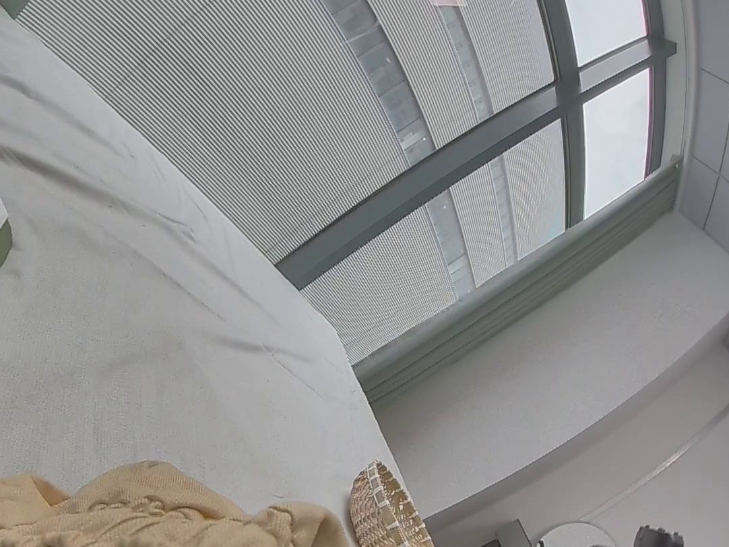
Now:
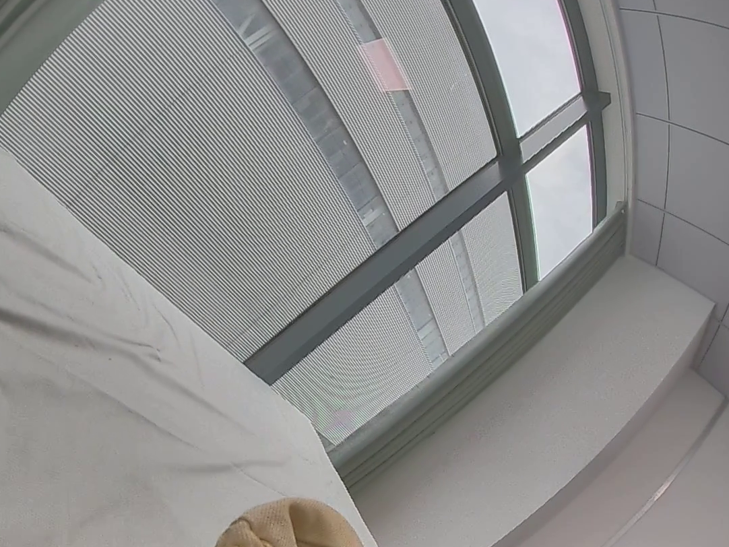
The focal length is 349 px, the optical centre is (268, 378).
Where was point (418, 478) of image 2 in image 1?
[438, 403]
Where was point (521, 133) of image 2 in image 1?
[582, 62]
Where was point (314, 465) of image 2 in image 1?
[339, 371]
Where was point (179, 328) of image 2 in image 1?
[211, 217]
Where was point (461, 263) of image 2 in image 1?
[507, 185]
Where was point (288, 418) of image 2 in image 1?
[314, 322]
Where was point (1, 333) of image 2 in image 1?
[33, 182]
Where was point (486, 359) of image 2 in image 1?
[520, 291]
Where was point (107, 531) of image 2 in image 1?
[137, 379]
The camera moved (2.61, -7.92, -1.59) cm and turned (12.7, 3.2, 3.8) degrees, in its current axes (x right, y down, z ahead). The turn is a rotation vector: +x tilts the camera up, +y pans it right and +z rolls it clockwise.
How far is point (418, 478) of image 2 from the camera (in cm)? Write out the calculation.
Match in image 1: (438, 403)
Lens distortion: too large to triangulate
Estimated depth ≈ 196.4 cm
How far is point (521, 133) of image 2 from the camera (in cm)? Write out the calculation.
Match in image 1: (582, 62)
Lens distortion: too large to triangulate
Estimated depth ≈ 127.2 cm
